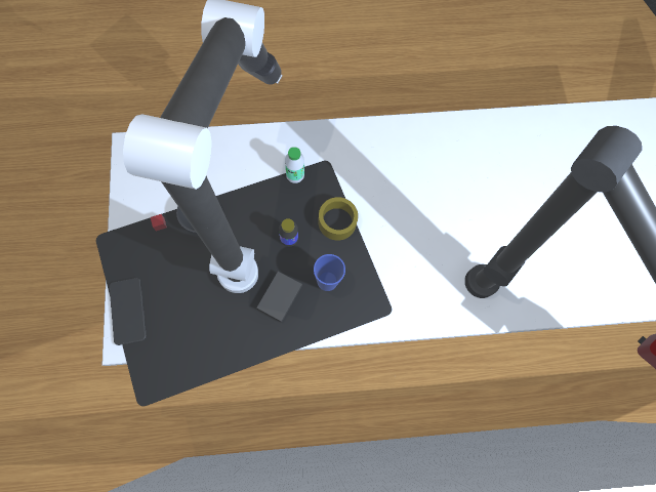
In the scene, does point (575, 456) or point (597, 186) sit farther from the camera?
point (575, 456)

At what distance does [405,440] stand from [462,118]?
1.174m

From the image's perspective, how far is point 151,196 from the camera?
127.4cm

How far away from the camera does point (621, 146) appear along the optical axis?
655 millimetres

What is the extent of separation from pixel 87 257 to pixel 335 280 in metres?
1.386

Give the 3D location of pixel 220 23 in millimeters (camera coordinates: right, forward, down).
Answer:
(-161, 742, -333)

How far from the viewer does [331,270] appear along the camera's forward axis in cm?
121.1

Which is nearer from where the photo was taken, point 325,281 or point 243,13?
point 243,13

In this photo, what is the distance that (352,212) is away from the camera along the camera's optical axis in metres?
1.251

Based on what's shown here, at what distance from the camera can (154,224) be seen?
122.0 cm

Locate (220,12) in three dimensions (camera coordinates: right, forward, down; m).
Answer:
(-0.163, 0.753, -0.353)

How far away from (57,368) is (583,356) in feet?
7.028

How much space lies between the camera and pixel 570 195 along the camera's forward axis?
0.747 m

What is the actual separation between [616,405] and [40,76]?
9.706ft

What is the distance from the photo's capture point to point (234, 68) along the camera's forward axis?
725 mm

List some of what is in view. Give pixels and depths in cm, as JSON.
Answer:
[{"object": "box", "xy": [279, 296], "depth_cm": 118.6}, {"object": "phone", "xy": [127, 312], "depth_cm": 117.2}, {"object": "bottle", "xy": [294, 165], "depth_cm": 121.6}]

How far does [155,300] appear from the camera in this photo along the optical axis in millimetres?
1192
